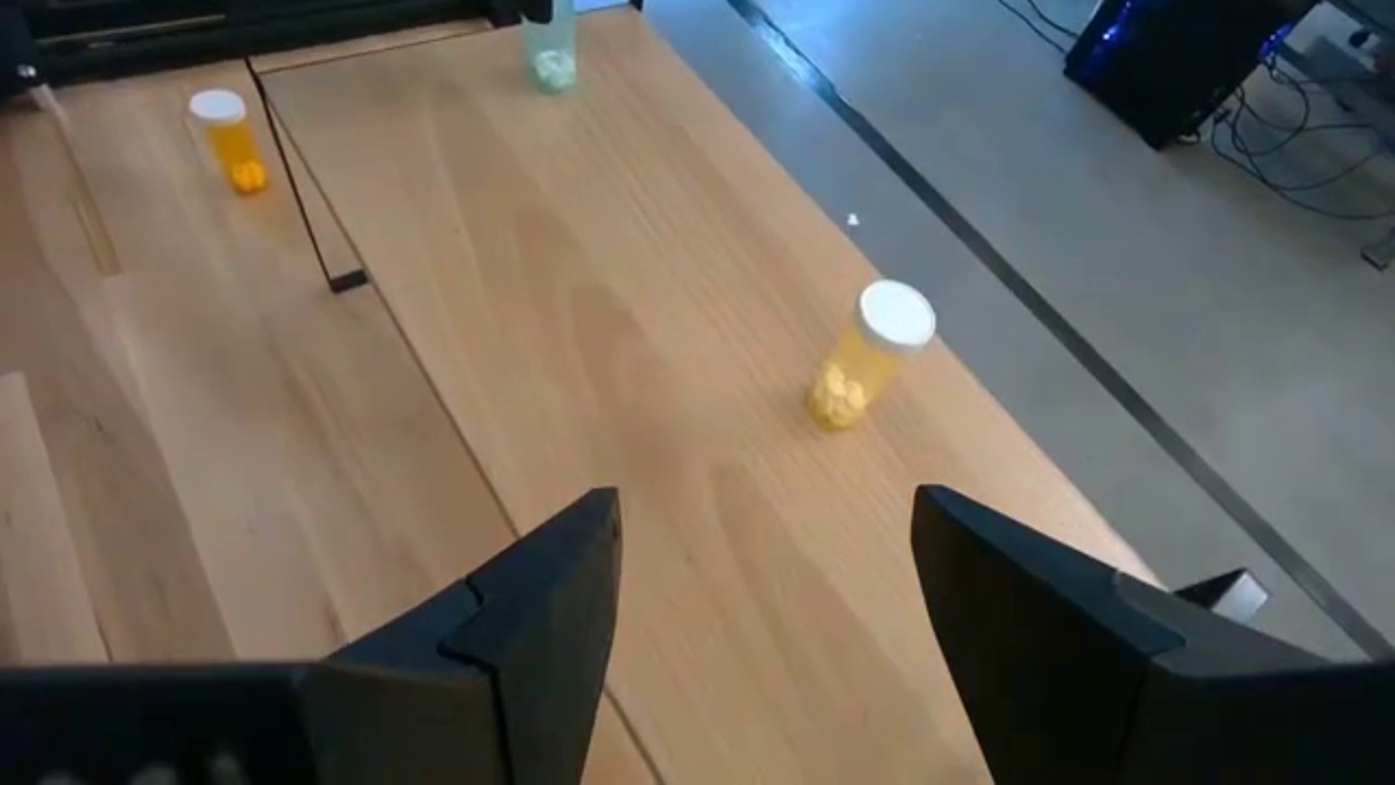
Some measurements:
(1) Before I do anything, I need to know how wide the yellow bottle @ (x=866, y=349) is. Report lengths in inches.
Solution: roughly 0.9 inches
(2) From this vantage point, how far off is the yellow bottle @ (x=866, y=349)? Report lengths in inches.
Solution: roughly 9.3 inches
